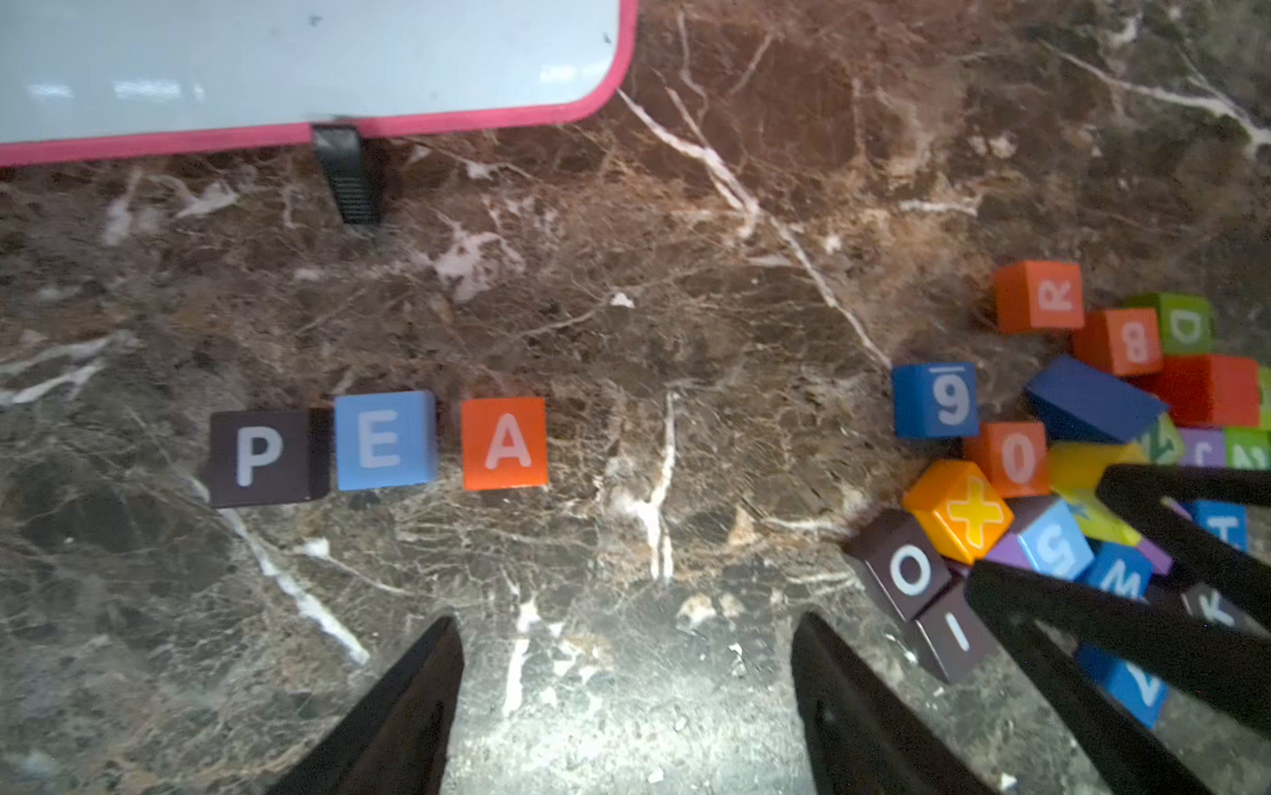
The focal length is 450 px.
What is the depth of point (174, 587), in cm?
15.2
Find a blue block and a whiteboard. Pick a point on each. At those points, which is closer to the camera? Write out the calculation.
Blue block: at (386, 426), depth ≈ 15.3 cm
Whiteboard: at (126, 78), depth ≈ 12.8 cm
Depths: 12.8 < 15.3
Answer: whiteboard
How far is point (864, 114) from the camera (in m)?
0.21
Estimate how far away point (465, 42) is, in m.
0.14
